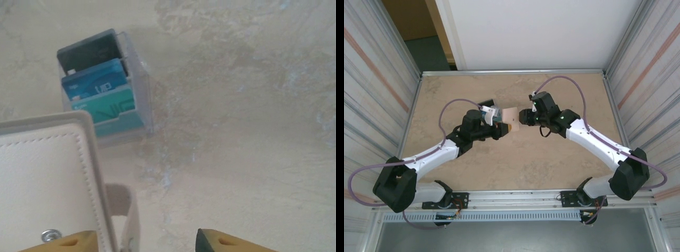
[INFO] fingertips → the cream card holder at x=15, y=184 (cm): 6.0
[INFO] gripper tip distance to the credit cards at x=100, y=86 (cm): 25.8
